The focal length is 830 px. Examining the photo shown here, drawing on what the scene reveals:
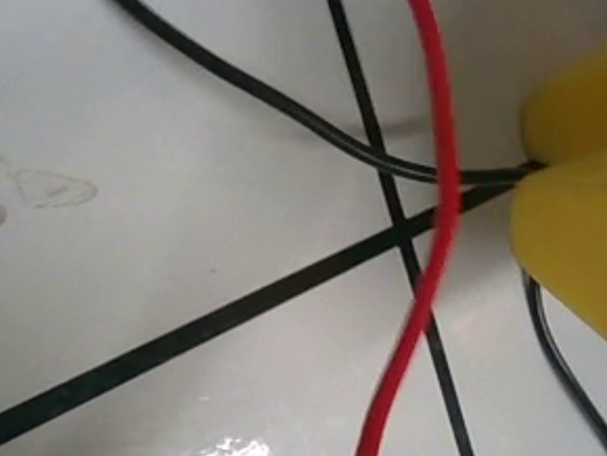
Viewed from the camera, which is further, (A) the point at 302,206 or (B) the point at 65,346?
(A) the point at 302,206

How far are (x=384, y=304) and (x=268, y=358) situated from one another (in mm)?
28

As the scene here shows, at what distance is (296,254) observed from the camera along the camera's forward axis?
14.2 centimetres

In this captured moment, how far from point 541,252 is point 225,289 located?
0.175 ft

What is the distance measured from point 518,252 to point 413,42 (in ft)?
0.16

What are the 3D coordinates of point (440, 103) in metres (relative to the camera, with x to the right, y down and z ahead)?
(0.027, -0.024, 0.166)

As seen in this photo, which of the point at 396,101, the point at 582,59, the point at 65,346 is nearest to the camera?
the point at 65,346

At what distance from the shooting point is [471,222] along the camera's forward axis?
172 mm

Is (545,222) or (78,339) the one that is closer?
(78,339)

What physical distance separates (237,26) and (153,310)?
1.93 inches

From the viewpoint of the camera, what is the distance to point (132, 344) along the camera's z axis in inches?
4.79

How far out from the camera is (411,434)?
0.509 feet

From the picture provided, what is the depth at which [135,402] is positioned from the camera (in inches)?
4.74

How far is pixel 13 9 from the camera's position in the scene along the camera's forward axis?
11.7cm

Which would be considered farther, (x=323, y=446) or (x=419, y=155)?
(x=419, y=155)

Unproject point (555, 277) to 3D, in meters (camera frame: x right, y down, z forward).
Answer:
(0.042, 0.008, 0.137)

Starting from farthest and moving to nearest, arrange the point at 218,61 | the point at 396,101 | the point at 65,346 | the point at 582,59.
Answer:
the point at 582,59 → the point at 396,101 → the point at 218,61 → the point at 65,346

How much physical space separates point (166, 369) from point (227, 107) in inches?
1.69

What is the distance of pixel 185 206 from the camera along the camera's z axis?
130 mm

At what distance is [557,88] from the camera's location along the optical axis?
0.590 feet

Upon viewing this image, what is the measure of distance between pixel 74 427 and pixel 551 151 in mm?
121

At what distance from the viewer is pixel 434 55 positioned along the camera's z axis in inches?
6.57

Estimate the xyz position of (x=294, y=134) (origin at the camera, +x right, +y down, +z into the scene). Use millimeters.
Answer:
(-2, -16, 145)
